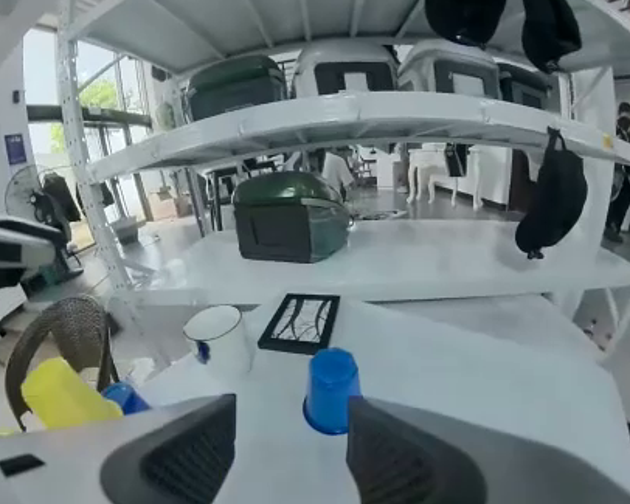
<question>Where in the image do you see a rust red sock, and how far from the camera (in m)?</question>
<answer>Can't see any rust red sock</answer>
<question>Tell me how far it is between the point at (x=309, y=250) and the point at (x=321, y=324). Give it in m.</question>
<answer>0.28</answer>
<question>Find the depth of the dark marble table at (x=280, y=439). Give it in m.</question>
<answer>No dark marble table visible</answer>
